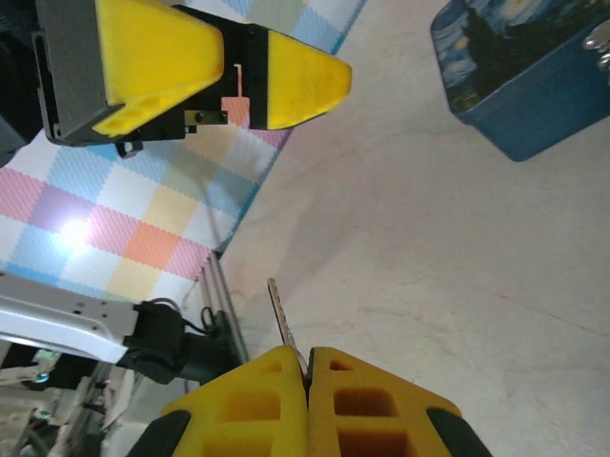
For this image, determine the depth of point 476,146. 0.322 meters or so.
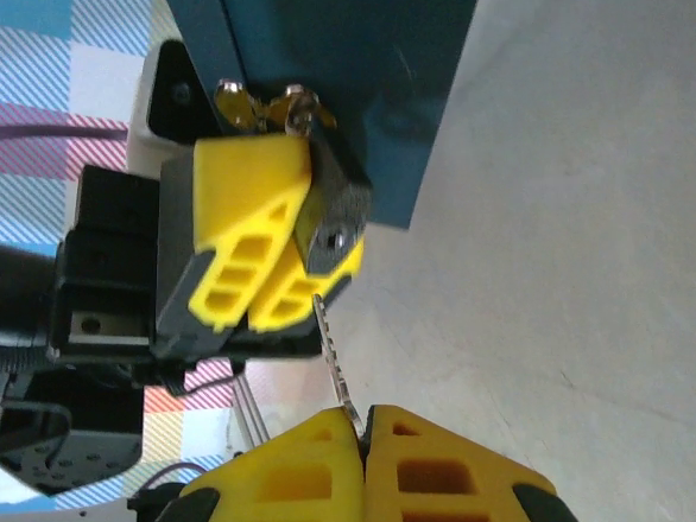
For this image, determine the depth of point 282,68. 0.124 meters or so.
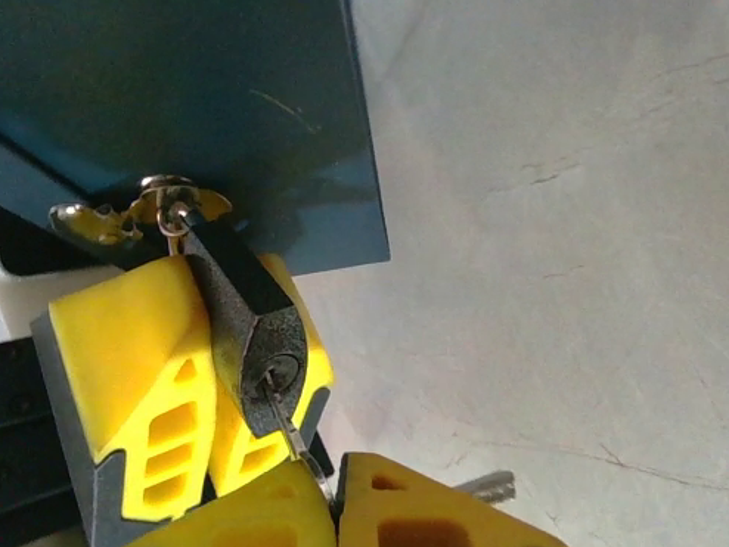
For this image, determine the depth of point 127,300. 0.107 meters or so.
